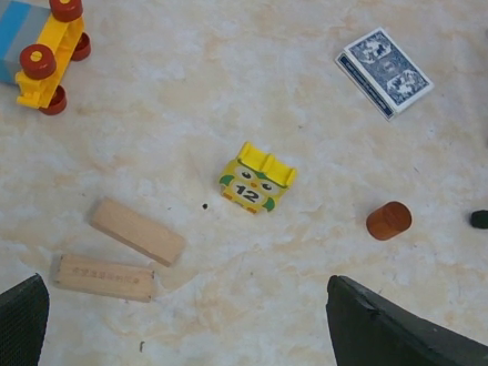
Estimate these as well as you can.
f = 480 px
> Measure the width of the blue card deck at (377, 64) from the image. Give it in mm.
88
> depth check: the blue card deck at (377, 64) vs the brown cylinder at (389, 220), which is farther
blue card deck
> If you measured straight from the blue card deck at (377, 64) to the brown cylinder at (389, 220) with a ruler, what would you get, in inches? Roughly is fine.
7
